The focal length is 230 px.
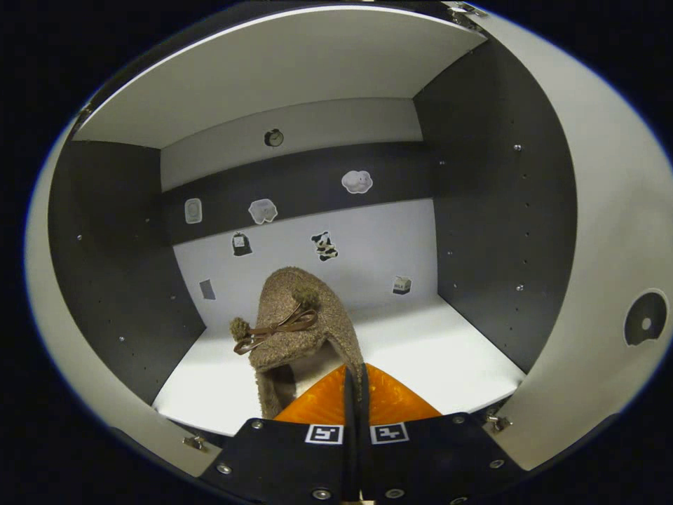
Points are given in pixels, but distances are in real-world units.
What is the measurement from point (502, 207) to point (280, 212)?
0.334m

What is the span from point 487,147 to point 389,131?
20.2 cm

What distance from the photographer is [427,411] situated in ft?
0.234

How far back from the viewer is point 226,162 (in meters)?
0.337

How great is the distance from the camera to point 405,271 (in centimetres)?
41.8

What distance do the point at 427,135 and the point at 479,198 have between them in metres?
0.179

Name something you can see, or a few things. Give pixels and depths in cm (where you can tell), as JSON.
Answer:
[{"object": "white shelf", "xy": [456, 358], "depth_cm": 24.0}, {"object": "brown fuzzy shoe", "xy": [295, 320]}]

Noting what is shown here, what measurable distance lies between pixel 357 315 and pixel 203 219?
14.21 inches

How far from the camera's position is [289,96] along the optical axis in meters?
0.285

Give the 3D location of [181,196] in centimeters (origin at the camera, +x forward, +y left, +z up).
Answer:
(34.1, 30.0, 12.2)

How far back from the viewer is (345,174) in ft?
1.185

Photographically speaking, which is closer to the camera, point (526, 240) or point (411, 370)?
point (526, 240)

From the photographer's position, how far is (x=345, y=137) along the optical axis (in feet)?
1.121

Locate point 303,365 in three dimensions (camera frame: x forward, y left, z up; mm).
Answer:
(155, 27, -101)

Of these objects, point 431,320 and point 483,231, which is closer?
point 483,231

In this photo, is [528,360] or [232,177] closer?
[528,360]

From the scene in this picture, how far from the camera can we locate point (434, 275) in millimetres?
422

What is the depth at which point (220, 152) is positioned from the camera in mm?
330
